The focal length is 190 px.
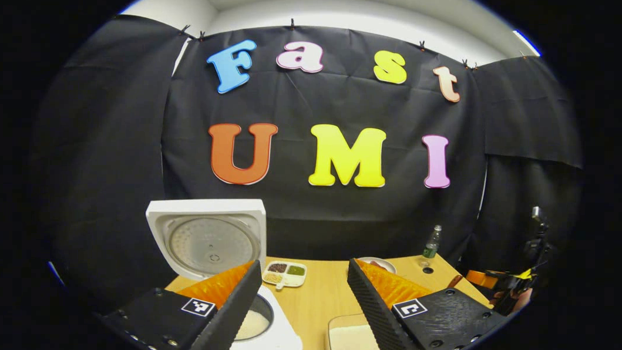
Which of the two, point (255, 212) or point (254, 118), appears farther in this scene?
point (254, 118)

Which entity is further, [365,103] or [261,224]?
[365,103]

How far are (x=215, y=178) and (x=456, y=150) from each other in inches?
45.68

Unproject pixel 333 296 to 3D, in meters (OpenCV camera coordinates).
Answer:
(0.070, 0.428, 0.468)

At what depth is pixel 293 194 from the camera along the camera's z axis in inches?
30.61

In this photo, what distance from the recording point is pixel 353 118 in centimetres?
75.9

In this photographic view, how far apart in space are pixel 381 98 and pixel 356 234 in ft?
2.318

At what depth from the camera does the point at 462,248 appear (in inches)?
29.79

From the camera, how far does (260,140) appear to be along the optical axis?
75.4cm

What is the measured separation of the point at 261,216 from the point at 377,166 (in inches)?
24.01

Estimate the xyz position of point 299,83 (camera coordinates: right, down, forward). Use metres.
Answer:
(-0.049, -0.464, 0.742)

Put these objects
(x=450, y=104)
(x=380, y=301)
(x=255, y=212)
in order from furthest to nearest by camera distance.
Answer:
(x=450, y=104)
(x=255, y=212)
(x=380, y=301)

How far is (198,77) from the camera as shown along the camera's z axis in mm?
666

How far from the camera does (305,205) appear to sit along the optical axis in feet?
2.561

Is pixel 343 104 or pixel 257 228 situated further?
pixel 343 104

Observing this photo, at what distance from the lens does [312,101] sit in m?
0.755

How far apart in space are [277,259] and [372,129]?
29.20 inches

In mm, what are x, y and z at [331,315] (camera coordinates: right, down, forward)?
(57, 437, 375)

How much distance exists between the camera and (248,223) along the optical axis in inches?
12.08

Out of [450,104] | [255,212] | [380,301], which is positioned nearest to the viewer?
[380,301]

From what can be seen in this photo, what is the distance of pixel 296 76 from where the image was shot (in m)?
0.738

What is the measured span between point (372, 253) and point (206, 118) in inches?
40.98

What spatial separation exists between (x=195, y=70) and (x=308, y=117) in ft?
2.105
